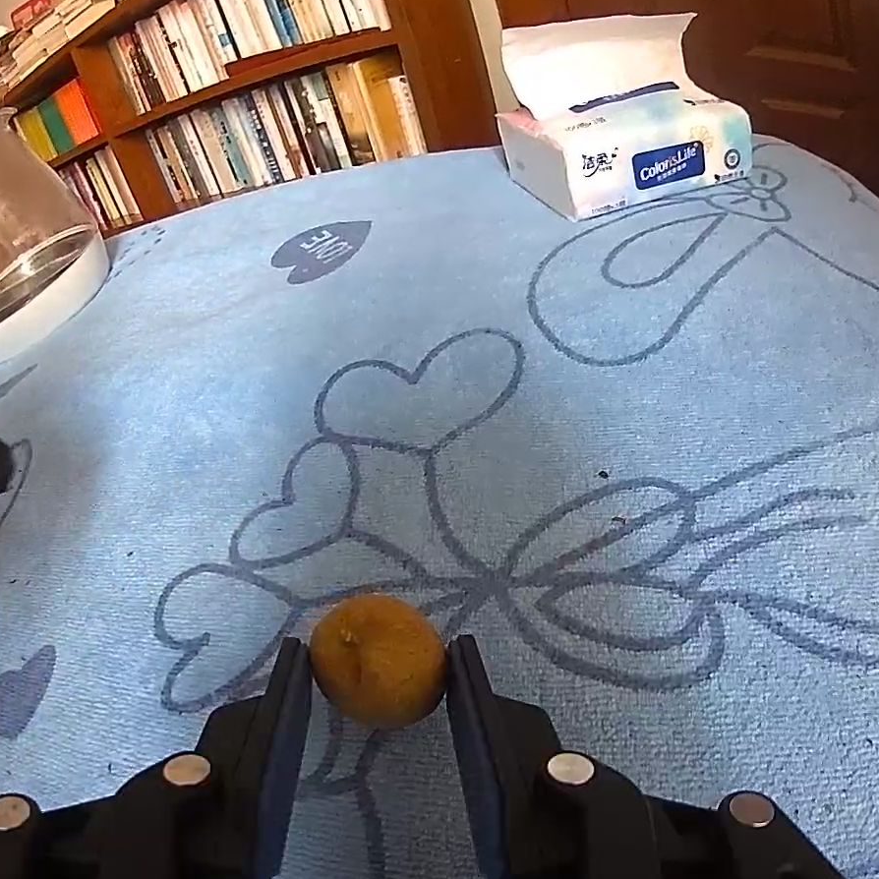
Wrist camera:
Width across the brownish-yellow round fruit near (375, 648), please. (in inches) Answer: 1.1 in
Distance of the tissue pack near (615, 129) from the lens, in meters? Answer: 0.248 m
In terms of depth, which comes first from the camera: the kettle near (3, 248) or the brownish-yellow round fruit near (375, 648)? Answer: the brownish-yellow round fruit
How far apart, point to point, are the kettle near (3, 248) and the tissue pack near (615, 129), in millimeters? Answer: 401 mm
